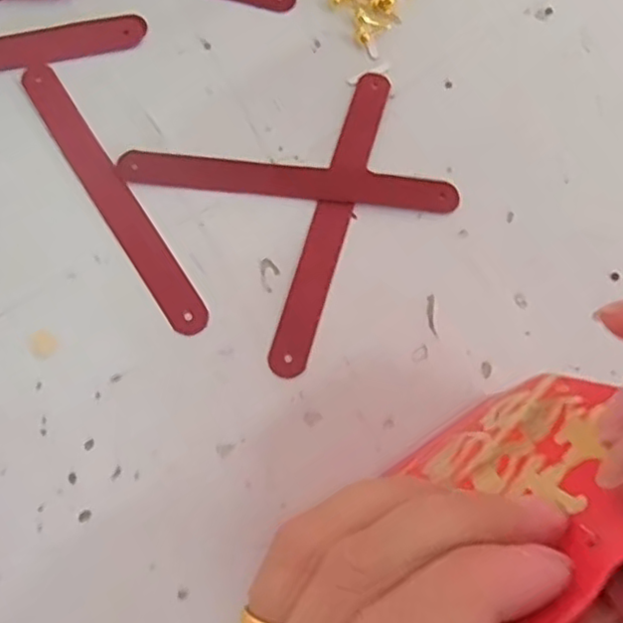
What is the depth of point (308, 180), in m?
0.264
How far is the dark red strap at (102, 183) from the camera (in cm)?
26.3
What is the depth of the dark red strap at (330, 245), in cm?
26.2
